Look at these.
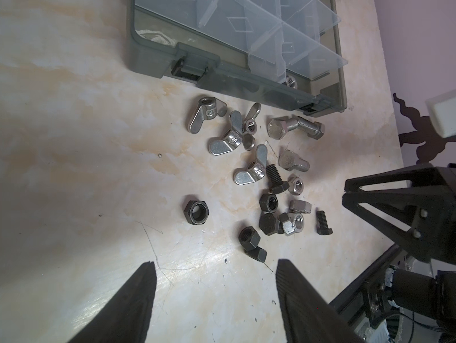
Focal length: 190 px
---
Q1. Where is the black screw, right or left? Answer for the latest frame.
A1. Right.

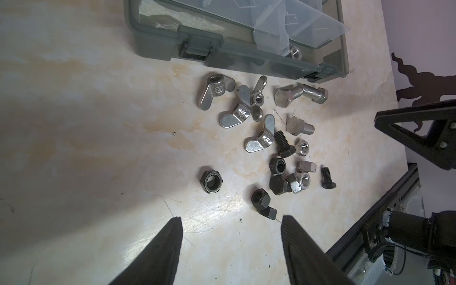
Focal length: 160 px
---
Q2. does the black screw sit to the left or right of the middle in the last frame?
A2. Right.

